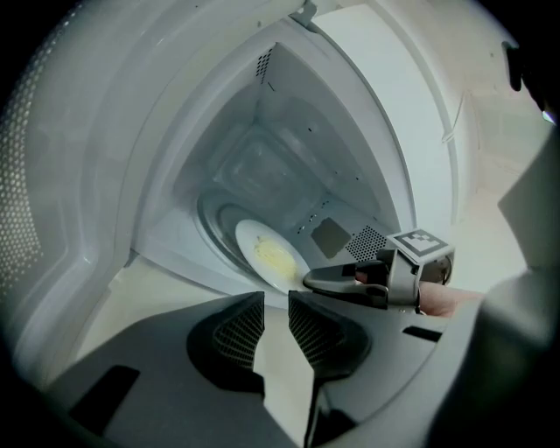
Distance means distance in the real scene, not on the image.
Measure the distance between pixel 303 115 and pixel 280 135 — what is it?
0.125 meters

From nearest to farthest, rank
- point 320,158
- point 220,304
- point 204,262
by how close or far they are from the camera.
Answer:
point 220,304 < point 204,262 < point 320,158

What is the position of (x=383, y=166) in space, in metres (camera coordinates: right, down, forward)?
(0.100, -0.057, 0.102)

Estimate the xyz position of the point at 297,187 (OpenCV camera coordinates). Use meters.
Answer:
(0.052, -0.111, 0.374)

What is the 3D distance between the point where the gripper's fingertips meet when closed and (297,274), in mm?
97

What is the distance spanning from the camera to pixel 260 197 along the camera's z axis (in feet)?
1.208

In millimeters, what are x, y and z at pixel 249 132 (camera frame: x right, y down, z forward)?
(-70, -224, 275)

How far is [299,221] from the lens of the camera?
1.373 feet

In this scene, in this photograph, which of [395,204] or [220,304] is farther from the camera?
[395,204]

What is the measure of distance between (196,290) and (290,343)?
157 mm

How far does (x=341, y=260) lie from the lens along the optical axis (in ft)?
0.810

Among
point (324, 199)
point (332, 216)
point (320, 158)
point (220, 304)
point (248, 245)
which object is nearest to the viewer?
point (220, 304)

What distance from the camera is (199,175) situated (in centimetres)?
20.9

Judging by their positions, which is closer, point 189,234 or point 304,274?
point 189,234

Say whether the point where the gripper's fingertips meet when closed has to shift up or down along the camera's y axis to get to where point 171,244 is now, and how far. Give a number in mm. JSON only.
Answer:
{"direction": "up", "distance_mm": 35}

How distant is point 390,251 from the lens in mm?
123

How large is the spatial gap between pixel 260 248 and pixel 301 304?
0.110 meters

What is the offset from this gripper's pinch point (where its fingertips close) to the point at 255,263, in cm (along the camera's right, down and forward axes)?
(-3.5, -0.9, 4.1)

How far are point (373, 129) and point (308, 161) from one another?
0.756 feet

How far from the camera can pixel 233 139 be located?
0.827ft

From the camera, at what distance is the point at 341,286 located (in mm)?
138

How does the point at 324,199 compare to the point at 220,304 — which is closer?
the point at 220,304

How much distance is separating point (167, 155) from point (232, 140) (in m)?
0.233

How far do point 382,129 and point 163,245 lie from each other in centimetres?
22.6

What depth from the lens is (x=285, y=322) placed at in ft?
0.623

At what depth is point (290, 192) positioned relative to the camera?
0.379m

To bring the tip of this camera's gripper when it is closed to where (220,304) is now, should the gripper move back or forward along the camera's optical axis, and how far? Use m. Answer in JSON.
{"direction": "back", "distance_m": 0.036}
